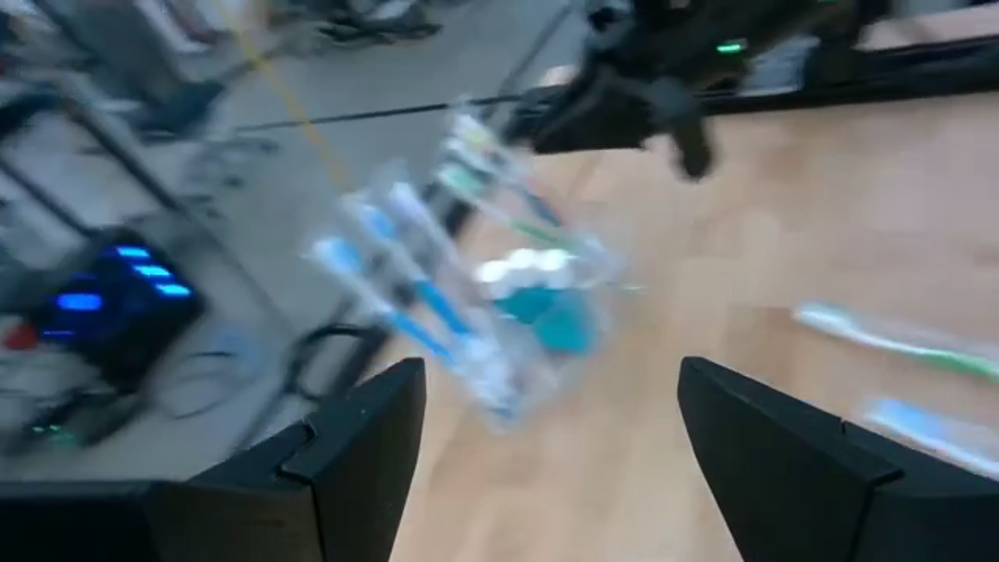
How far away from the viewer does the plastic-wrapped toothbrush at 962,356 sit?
Around 12.3 inches.

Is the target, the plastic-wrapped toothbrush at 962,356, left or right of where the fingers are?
Right!

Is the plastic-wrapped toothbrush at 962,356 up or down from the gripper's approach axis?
Down.

